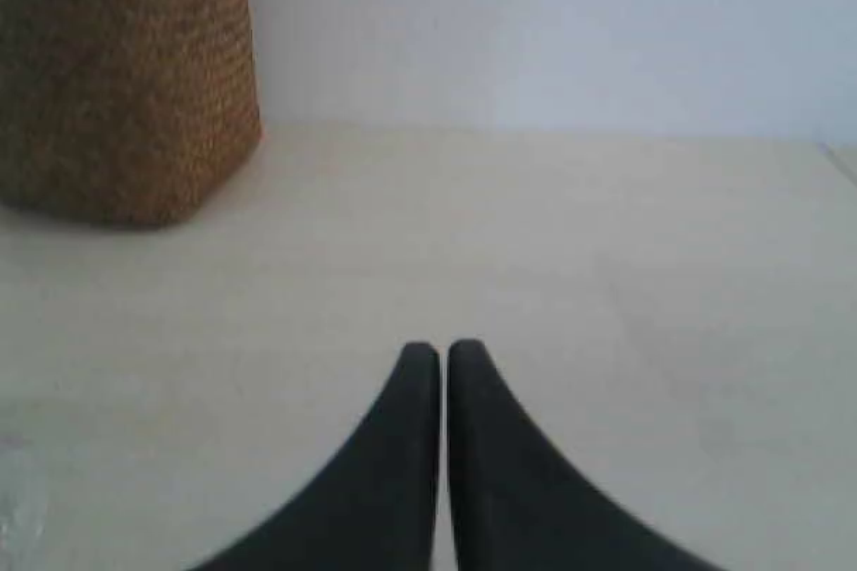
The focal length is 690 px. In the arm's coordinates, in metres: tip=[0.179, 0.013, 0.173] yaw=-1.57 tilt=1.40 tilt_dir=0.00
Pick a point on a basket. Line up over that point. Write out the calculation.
Basket: at (128, 51)
Going straight down, the gripper lands: below the image
Gap right in the image ~ -0.192 m
Gap up in the image ~ 0.328 m
Image right, in the arm's axes = (cos(yaw), sin(yaw)) = (cos(-1.57), sin(-1.57)) = (0.001, -1.000)
Image up, in the arm's axes = (-sin(yaw), cos(yaw)) = (1.000, 0.001)
Move = gap right * image right + gap up * image up = -0.192 * (0.001, -1.000) + 0.328 * (1.000, 0.001) = (0.328, 0.192) m
Target = tip + move = (0.179, 0.013) + (0.328, 0.192) = (0.507, 0.205) m
Distance to move = sqrt(0.328**2 + 0.192**2) = 0.380 m
Lined up already (within 0.02 m)? 0.380 >= 0.02, so no
